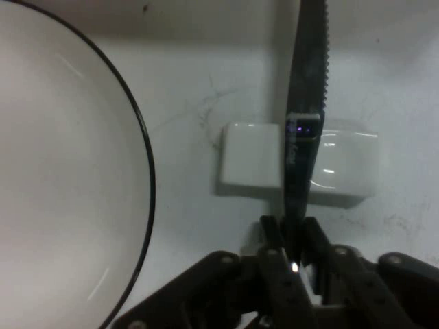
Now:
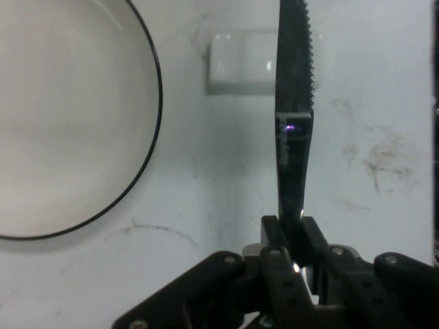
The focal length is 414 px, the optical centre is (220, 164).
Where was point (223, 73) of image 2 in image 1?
[241, 173]
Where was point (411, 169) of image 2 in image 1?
out of view
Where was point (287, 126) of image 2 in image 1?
moved
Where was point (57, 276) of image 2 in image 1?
out of view
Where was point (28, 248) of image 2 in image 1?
out of view
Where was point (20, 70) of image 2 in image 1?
out of view
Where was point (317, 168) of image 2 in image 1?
hidden
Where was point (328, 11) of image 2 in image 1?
[381, 99]
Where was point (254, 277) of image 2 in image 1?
moved
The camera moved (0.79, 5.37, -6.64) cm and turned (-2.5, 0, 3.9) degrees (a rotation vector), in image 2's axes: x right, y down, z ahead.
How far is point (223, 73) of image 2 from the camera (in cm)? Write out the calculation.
Match in image 1: (241, 173)
Lens distortion: small
With the camera's turn undone = (241, 173) rotated by (2.5, 0, -3.9) degrees = (241, 153)
Shift in y = 153 - 73 = 80 px
Pixels from centre = 153 - 164 = -11 px
Depth = (focal length * move down - pixels from centre * move ahead) / shift = (414 * 5.37 - (-11) * (-6.64)) / 80 = (2223.18 - 73.04) / 80 = 2150.14 / 80 = 26.9 cm
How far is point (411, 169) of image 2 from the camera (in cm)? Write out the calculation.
Match in image 1: out of view, so can't triangulate
Depth ≈ 28.1 cm
